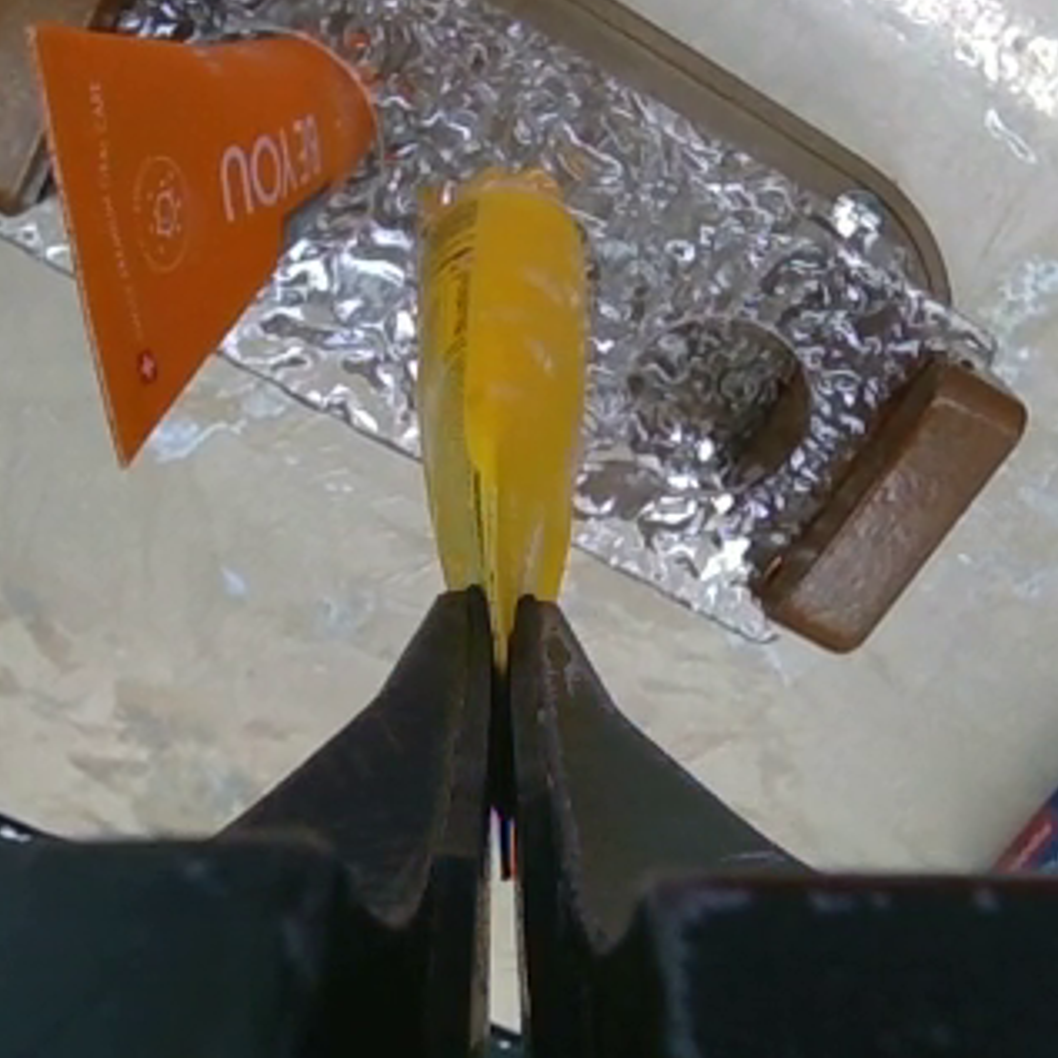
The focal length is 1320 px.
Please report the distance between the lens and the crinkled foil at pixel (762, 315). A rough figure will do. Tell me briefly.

About 9 inches from the camera.

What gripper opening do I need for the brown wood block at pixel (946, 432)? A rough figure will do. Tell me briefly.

About 1 inch across.

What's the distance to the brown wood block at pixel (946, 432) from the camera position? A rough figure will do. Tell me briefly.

Roughly 9 inches from the viewpoint.

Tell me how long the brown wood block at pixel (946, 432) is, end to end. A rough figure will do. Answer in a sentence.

It's about 2 inches long.

